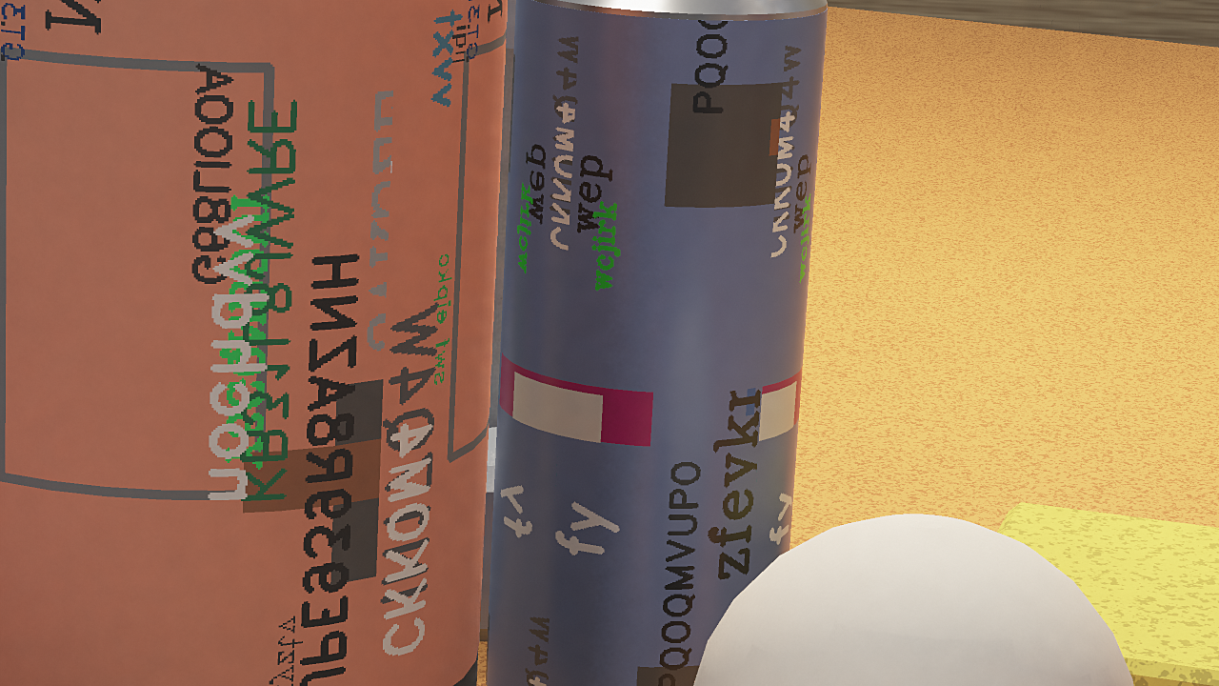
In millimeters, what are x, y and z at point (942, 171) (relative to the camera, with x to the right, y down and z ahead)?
(123, -63, 1088)

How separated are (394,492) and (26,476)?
0.163ft

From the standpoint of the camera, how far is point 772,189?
49.3 centimetres

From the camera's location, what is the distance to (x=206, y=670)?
0.40 metres

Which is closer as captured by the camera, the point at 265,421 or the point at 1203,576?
the point at 265,421

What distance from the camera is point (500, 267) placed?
574mm

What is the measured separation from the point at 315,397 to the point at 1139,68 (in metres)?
1.04

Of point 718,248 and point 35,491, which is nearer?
point 35,491

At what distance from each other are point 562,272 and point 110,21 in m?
0.13

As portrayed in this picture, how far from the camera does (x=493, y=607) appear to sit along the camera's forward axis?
1.715 ft

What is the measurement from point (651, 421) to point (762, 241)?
0.116 ft

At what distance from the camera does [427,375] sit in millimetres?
406

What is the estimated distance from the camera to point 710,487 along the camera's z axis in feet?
1.64

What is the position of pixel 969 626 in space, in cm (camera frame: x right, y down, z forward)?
(5.0, 3.9, 40.8)

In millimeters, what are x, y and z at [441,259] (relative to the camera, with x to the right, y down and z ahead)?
(-23, -11, 404)

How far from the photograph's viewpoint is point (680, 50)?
1.574ft

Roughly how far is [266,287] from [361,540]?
4.0cm

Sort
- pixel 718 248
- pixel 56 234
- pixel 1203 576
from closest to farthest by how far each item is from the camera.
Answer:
pixel 56 234, pixel 718 248, pixel 1203 576

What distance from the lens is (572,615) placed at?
506mm

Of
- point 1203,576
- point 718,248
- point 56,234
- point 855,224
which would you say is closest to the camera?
point 56,234

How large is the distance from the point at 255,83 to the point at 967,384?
427mm

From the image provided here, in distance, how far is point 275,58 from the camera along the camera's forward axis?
380 mm
